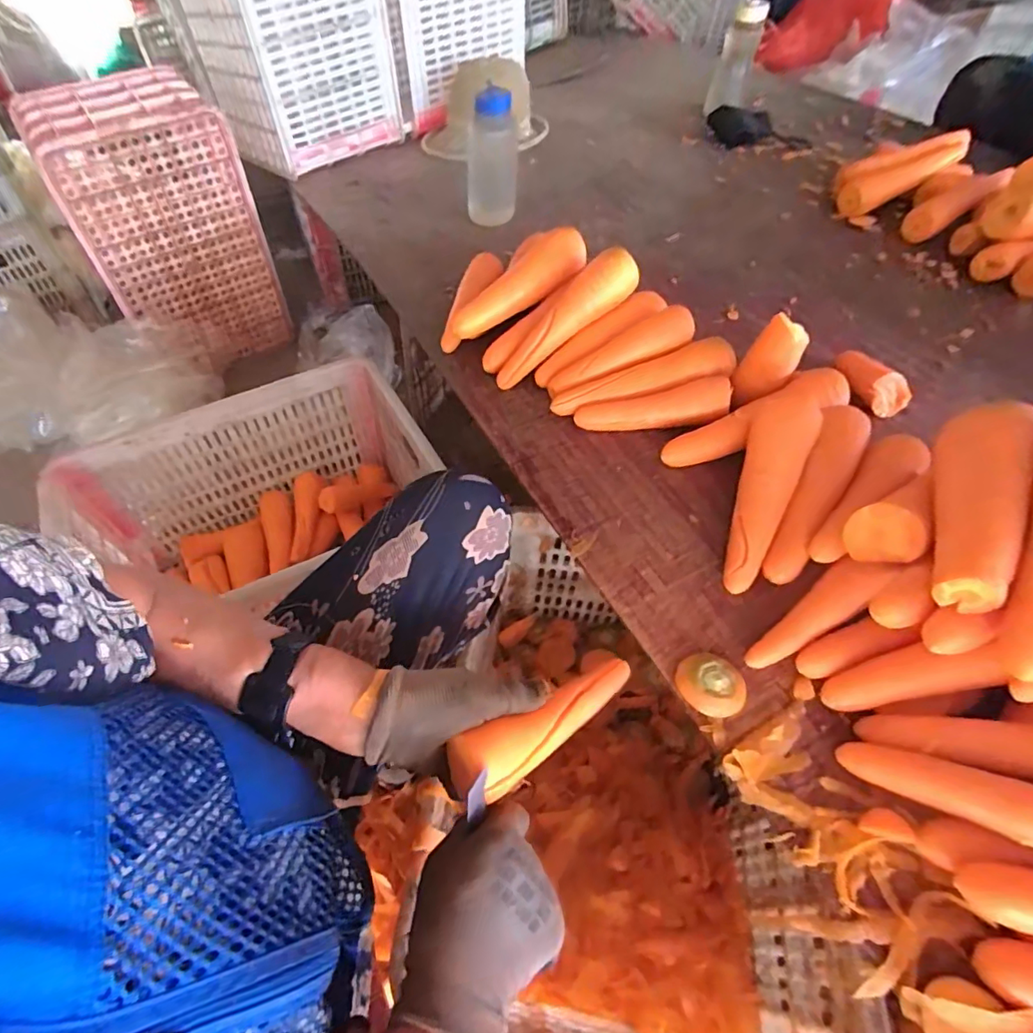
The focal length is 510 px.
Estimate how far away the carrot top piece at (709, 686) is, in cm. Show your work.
Opposite edges: (674, 686), (746, 686)
Real span ≈ 6.3 cm
Span in the image = 746 - 674 = 72 px
Distance from the camera = focal length · real span / span in the image = 510 · 6.3 / 72 = 44.6 cm
